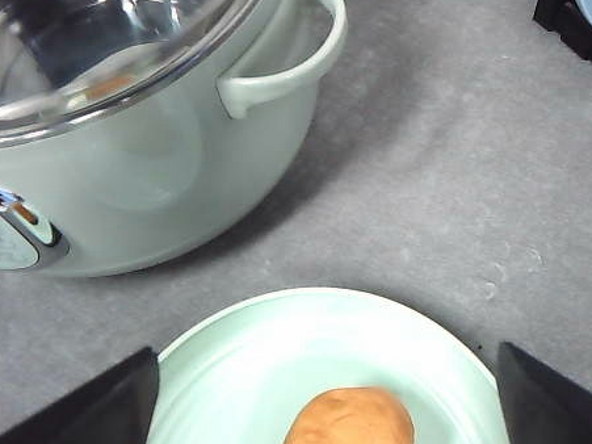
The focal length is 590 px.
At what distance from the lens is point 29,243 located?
0.270 metres

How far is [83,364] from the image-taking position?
32.4 centimetres

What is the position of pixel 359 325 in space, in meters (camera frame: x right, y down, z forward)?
(0.032, 0.052, 0.299)

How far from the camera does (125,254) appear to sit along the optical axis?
299 millimetres

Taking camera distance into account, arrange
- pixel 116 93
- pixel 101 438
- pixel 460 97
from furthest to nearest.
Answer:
pixel 460 97
pixel 116 93
pixel 101 438

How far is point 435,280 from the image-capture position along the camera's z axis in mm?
320

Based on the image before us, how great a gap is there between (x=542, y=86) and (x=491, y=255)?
0.417 ft

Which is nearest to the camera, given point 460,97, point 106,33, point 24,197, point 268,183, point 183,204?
point 24,197

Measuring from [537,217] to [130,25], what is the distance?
0.285 meters

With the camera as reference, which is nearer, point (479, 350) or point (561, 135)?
point (479, 350)

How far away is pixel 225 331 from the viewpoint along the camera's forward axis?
301 millimetres

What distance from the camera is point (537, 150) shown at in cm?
35.1

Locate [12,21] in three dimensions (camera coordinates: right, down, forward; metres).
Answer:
(-0.179, -0.127, 0.388)

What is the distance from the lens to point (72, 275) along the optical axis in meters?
0.311

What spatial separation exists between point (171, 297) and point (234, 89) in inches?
5.43

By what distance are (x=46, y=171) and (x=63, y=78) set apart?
178 millimetres

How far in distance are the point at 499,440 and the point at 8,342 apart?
26.1 cm

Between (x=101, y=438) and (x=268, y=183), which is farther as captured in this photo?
(x=268, y=183)

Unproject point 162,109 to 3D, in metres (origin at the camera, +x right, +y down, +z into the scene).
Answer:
(-0.053, -0.045, 0.241)

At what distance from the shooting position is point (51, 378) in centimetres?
32.2

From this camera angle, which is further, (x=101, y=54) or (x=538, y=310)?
(x=101, y=54)

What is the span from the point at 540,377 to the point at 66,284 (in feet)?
0.981

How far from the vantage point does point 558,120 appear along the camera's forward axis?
36.0 cm
